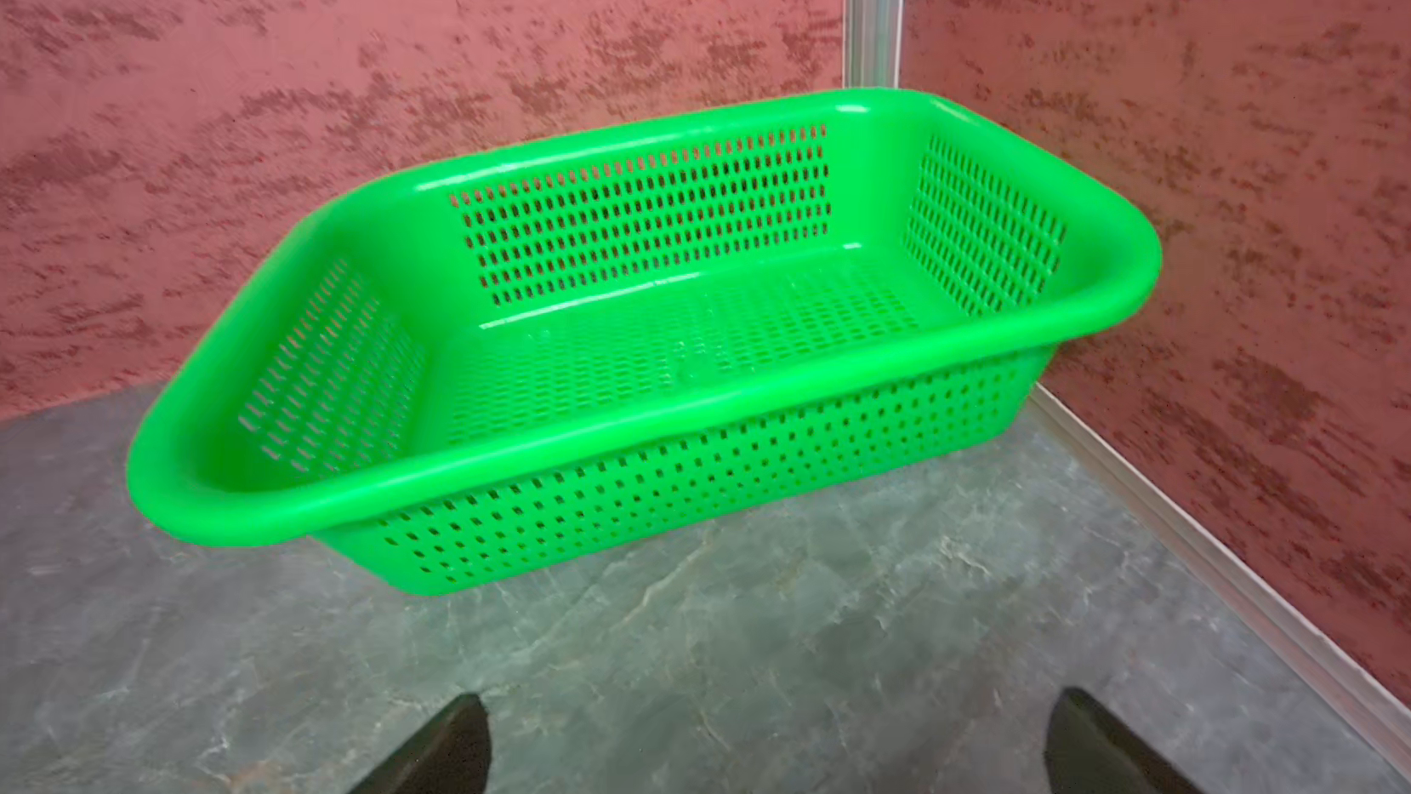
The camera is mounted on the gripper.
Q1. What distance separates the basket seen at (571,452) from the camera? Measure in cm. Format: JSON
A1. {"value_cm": 16.9}

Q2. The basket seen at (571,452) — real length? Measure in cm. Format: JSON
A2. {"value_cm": 36.5}

